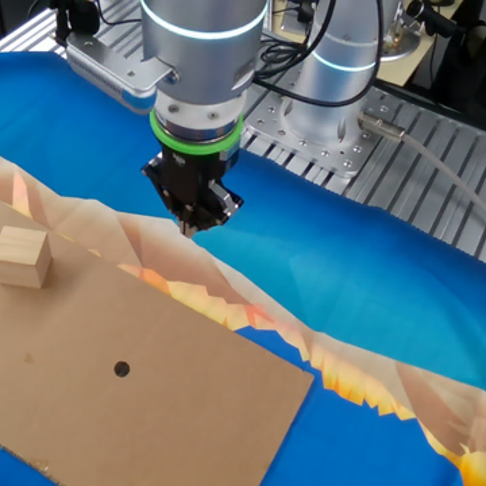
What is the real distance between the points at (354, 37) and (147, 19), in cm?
58.1
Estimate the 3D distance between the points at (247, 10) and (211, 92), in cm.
7.7
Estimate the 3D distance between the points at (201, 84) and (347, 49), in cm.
56.5
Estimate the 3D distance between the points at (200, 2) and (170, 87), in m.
0.090
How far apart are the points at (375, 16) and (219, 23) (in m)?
0.577
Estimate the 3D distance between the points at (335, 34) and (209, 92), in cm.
54.8
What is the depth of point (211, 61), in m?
0.478
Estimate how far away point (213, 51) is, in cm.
47.5
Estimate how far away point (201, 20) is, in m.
0.444
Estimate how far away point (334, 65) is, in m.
1.017
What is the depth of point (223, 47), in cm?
47.2
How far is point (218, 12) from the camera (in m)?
0.440
